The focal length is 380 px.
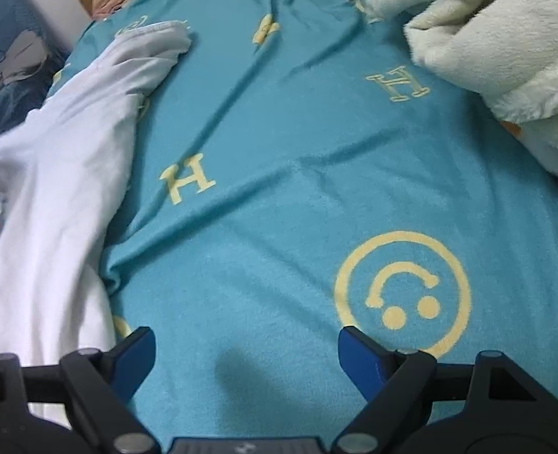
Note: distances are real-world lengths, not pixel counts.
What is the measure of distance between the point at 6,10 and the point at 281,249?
54.08 inches

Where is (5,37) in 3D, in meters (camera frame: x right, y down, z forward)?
(-0.933, -0.681, 0.963)

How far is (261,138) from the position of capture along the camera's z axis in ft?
0.976

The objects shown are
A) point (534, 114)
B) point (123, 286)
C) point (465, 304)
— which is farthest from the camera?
point (123, 286)

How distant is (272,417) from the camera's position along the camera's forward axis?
171 millimetres

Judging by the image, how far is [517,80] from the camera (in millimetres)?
149

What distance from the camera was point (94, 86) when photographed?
355 millimetres

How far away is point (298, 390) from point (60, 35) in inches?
56.35

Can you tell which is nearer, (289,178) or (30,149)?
(289,178)

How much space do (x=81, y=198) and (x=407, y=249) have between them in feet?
0.795

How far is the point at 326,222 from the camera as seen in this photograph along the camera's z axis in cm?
23.2

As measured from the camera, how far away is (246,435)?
0.167 m

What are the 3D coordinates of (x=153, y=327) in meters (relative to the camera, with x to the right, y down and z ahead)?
(-0.077, 0.062, 0.223)

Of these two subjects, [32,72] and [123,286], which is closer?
[123,286]

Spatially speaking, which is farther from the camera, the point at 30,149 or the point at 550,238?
the point at 30,149

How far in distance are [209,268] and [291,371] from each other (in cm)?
8.7

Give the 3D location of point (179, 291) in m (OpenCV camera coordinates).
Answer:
(-0.063, 0.040, 0.233)

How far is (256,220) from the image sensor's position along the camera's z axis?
0.249 metres

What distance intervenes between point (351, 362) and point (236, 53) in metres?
0.370

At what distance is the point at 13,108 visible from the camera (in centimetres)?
84.1

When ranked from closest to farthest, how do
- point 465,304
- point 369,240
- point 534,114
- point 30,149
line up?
point 534,114 < point 465,304 < point 369,240 < point 30,149

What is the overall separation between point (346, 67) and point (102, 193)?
247 millimetres

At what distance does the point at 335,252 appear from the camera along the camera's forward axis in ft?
0.716
